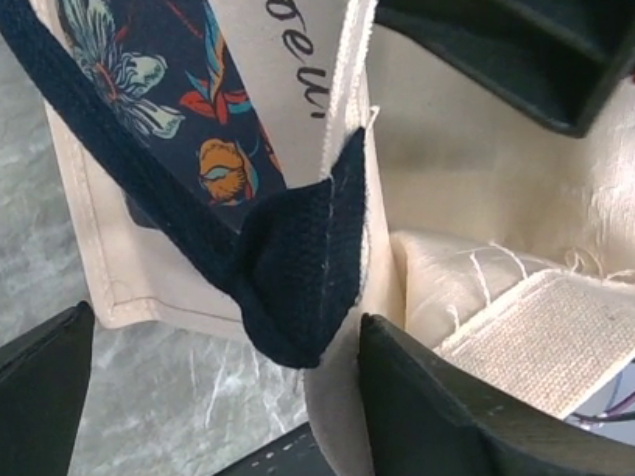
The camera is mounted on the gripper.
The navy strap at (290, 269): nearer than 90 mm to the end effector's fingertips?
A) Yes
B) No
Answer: A
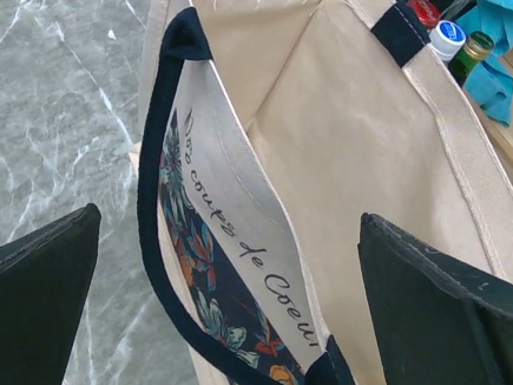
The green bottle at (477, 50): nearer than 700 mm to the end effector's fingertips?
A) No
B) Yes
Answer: B
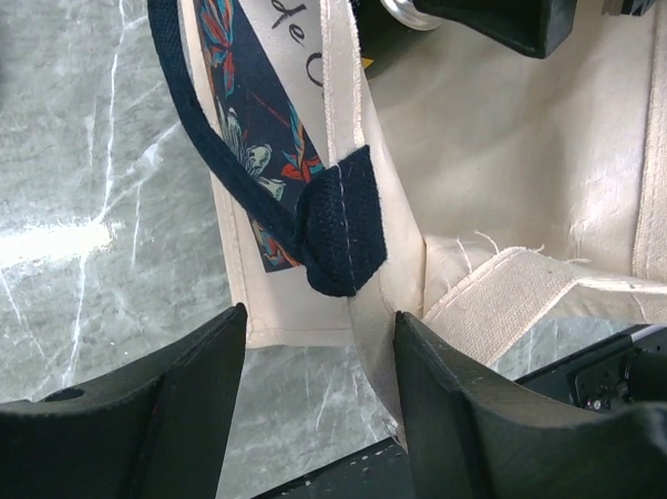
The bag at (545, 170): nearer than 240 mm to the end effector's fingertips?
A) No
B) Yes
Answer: B
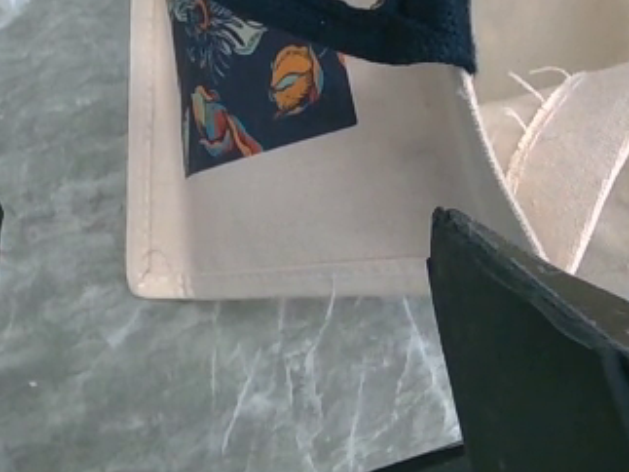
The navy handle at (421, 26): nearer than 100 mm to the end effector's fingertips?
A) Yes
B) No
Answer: A
